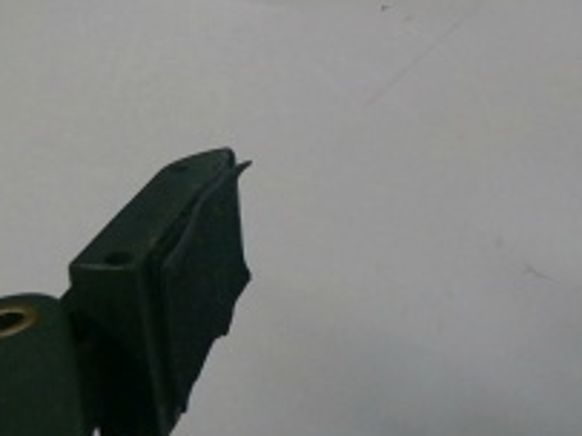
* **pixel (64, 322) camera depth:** 7.0 centimeters
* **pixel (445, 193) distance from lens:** 19.1 centimeters
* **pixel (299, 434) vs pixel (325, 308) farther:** Pixel (325, 308)
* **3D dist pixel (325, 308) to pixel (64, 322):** 10.6 centimeters
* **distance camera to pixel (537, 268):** 16.2 centimeters
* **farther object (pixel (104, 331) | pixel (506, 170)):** Pixel (506, 170)
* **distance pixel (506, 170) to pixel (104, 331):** 15.0 centimeters
